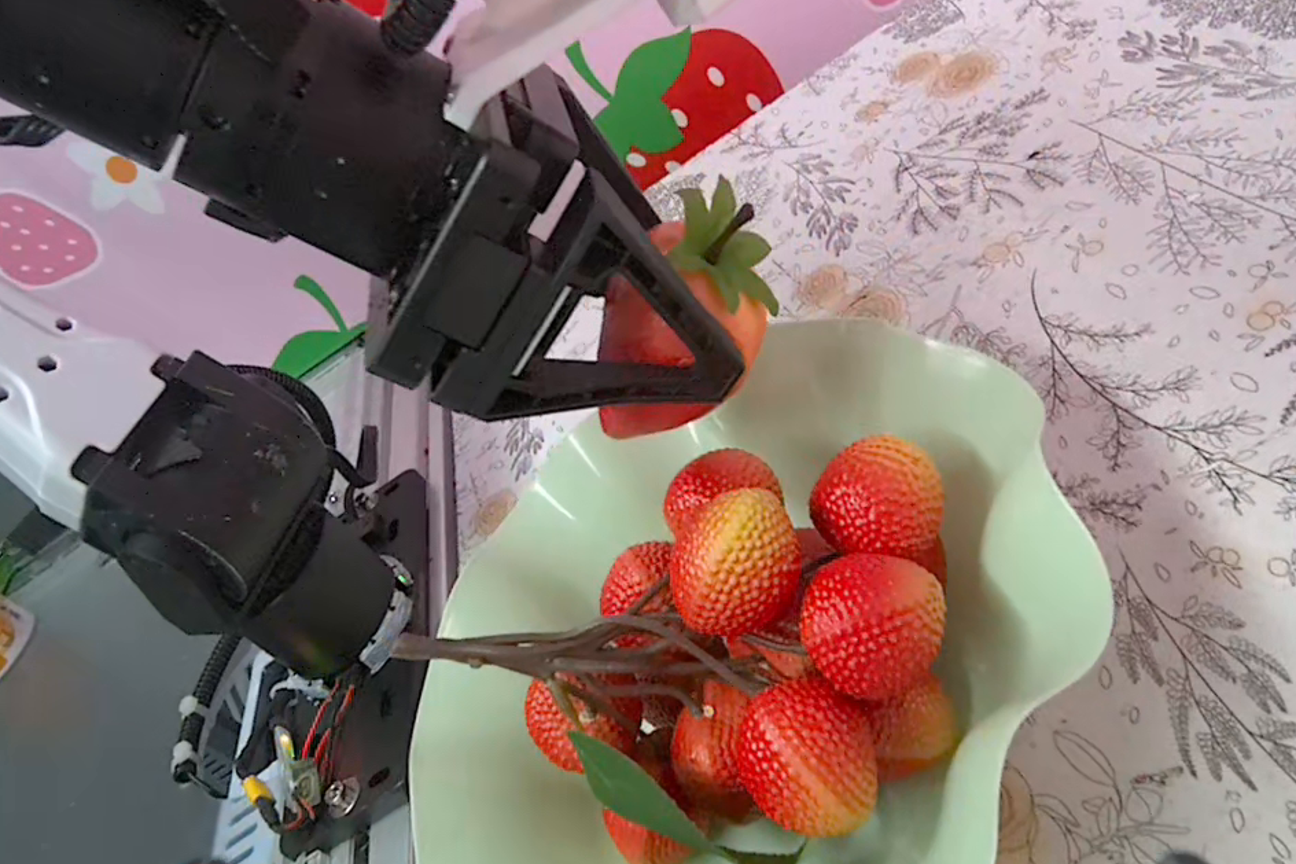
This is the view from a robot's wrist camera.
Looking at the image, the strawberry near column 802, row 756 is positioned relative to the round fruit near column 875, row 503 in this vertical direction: down.
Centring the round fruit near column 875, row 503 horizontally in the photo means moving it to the left.
